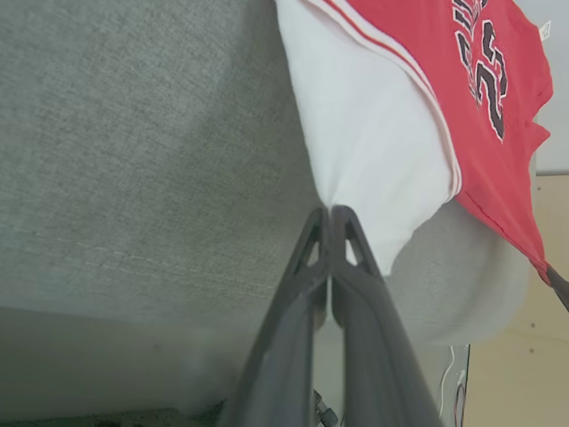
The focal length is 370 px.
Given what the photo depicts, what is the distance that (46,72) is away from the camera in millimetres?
115

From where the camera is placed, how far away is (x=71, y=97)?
0.397ft

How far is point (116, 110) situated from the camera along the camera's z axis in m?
0.13

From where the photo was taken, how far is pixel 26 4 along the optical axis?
108 mm

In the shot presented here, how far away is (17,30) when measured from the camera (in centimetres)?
10.9

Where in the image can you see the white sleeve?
(363, 146)

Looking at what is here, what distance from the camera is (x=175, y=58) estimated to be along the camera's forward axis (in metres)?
0.14

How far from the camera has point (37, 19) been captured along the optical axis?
0.362 ft
